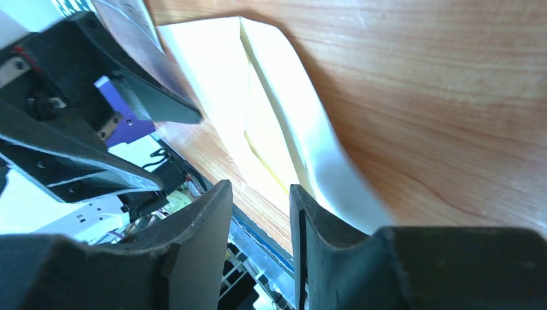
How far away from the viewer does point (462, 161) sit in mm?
77

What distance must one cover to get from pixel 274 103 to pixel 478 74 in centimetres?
8.6

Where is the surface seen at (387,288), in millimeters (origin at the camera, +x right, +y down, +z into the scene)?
(14, 16, 34)

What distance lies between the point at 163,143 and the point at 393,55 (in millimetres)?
602

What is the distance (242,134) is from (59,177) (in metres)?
0.139

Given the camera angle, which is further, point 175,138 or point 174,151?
point 174,151

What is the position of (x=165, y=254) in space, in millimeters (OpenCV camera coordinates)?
(-23, 22, 60)

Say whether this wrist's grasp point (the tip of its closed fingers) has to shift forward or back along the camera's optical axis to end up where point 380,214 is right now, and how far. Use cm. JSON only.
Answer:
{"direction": "back", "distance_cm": 2.4}

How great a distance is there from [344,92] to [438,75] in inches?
1.28

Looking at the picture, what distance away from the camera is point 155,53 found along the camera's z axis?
236mm

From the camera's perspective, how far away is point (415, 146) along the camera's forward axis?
0.087 metres

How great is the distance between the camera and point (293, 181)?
0.180m

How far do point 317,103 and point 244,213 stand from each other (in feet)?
1.089

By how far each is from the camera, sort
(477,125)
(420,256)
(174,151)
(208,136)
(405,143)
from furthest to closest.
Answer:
1. (174,151)
2. (208,136)
3. (405,143)
4. (477,125)
5. (420,256)

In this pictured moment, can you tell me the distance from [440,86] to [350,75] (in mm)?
27

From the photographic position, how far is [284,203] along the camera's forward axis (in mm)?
227

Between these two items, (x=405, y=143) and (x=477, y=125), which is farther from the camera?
(x=405, y=143)

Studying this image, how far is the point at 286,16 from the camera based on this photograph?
9.3 centimetres

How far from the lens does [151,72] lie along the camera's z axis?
0.286 meters

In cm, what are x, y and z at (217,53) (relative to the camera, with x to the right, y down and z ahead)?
(-2.9, -5.3, 14.8)

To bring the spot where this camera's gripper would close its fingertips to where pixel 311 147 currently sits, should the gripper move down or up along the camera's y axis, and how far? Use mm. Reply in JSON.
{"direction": "up", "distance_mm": 21}

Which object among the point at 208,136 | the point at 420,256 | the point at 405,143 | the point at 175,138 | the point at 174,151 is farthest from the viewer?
the point at 174,151

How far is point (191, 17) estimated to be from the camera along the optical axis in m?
0.146

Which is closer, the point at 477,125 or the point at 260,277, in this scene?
the point at 477,125

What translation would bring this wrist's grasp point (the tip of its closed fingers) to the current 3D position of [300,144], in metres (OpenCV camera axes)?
(0.021, -0.022, -0.012)

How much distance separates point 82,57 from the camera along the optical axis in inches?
8.82

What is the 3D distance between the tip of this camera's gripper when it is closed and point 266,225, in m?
0.213
